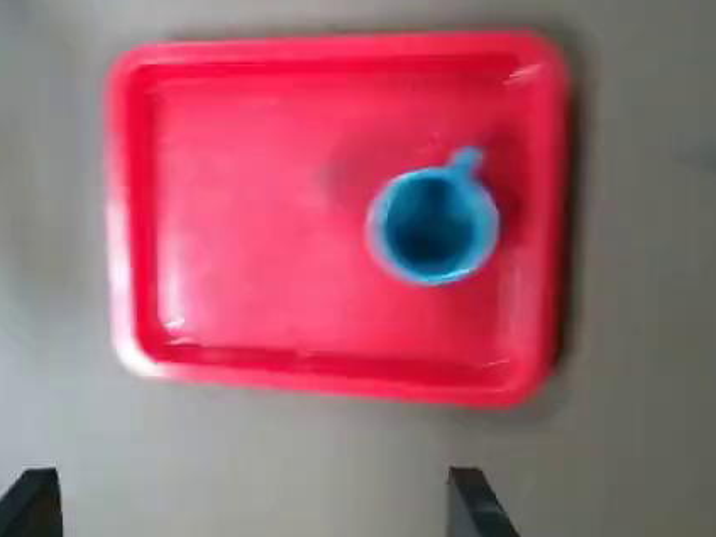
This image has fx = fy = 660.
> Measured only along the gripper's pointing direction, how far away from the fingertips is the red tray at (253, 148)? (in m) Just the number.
0.375
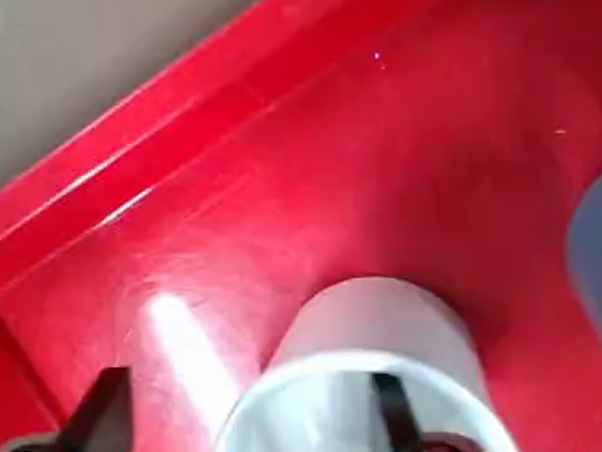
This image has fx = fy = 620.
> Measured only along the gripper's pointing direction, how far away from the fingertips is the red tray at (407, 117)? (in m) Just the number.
0.049
